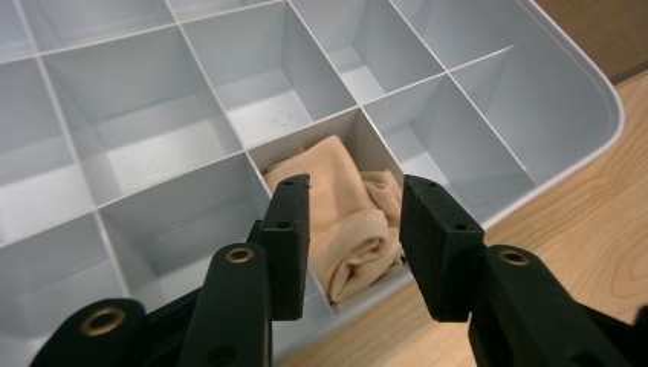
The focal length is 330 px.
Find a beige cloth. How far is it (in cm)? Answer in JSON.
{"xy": [356, 250], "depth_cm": 14.0}
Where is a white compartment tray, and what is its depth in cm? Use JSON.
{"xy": [165, 95], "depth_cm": 19.9}
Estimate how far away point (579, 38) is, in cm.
31.6
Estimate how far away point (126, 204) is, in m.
0.13
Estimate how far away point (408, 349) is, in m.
0.18
